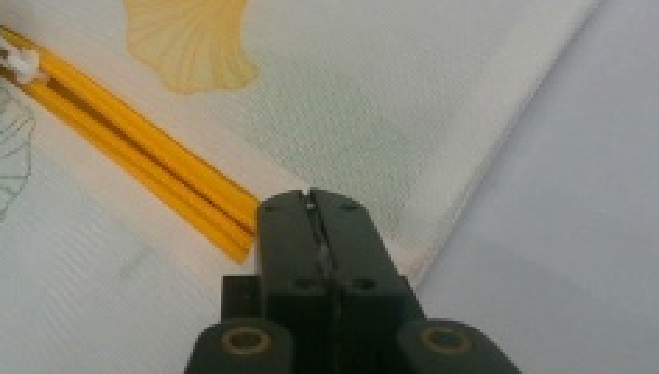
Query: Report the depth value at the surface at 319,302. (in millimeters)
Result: 73 millimeters
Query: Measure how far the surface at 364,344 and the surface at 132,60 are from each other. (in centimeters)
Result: 9.3 centimeters
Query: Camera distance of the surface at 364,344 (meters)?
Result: 0.073 meters
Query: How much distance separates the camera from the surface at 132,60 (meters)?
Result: 0.136 meters
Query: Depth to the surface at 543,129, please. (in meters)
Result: 0.120 meters
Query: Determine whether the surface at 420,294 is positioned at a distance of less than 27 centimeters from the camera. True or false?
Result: true
